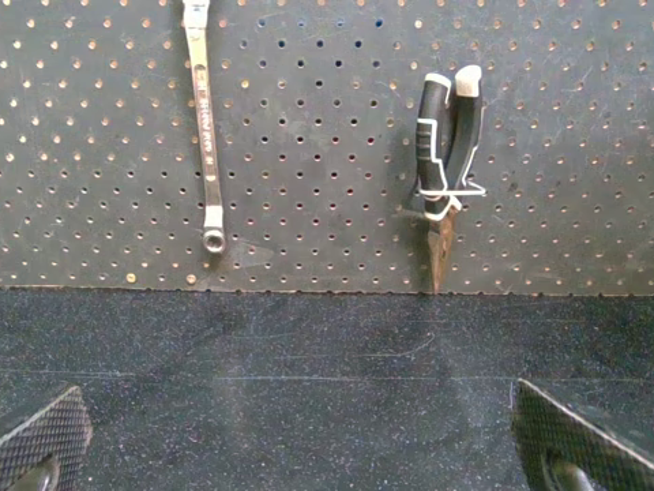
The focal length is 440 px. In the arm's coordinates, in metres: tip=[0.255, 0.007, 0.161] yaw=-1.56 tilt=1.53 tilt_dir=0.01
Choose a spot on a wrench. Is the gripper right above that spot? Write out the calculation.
Wrench: pixel (207, 130)
Where the gripper would land: below the picture
Offset right in the picture ≈ -0.074 m
Offset up in the picture ≈ 0.248 m
Picture right, in the arm's axes = (cos(yaw), sin(yaw)) = (cos(-1.56), sin(-1.56)) = (0.011, -1.000)
Picture up, in the arm's axes = (-sin(yaw), cos(yaw)) = (1.000, 0.011)
Move = offset right × picture right + offset up × picture up = -0.074 × (0.011, -1.000) + 0.248 × (1.000, 0.011) = (0.247, 0.077) m
Target = tip + move = (0.255, 0.007) + (0.247, 0.077) = (0.502, 0.084) m
Distance to move = √(0.247² + 0.077²) = 0.259 m
Lined up (within 0.02 m)? 0.259 ≥ 0.02, so no
